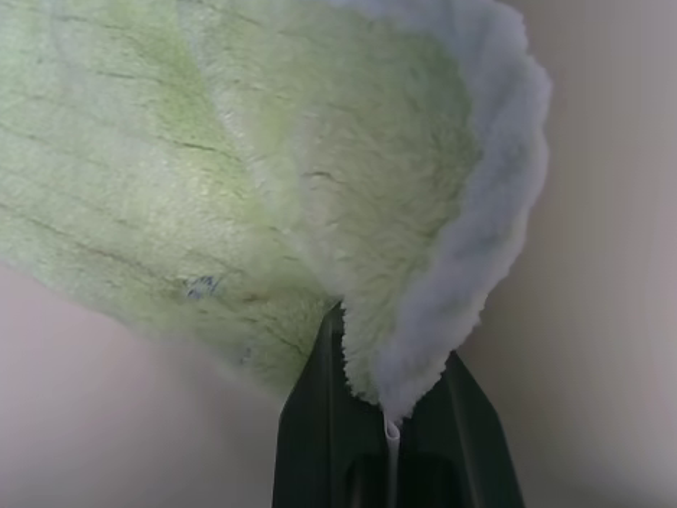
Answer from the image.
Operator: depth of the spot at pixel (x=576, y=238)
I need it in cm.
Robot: Maybe 11.5cm.
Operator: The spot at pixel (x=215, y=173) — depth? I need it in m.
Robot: It's 0.136m away.
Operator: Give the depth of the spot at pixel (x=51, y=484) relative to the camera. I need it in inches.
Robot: 8.1in or so.
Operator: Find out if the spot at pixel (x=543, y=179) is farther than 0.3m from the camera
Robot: no
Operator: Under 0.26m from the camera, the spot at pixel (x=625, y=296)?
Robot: yes
